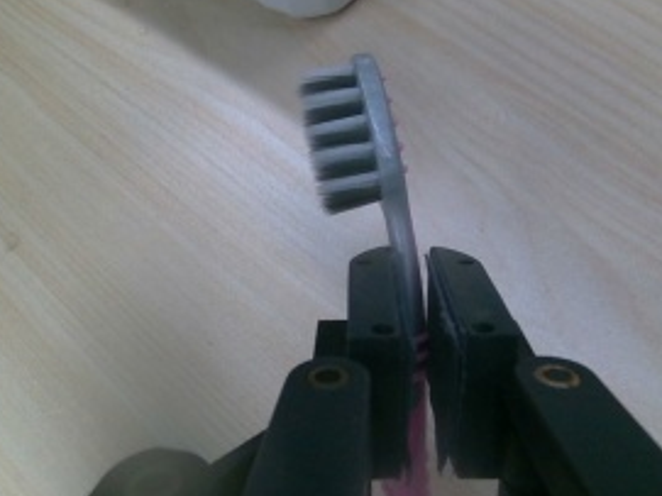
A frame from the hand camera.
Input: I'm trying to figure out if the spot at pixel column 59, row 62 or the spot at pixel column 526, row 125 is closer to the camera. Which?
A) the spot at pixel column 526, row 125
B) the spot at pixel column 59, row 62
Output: A)
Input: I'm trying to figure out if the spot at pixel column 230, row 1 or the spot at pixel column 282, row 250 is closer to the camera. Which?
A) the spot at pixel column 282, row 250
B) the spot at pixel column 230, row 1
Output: A)
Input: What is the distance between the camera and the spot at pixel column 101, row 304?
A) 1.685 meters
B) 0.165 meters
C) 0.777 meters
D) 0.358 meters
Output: B)
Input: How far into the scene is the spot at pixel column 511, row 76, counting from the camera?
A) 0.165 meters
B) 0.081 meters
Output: A)
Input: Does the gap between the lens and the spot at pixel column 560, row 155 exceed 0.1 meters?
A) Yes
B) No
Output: A)
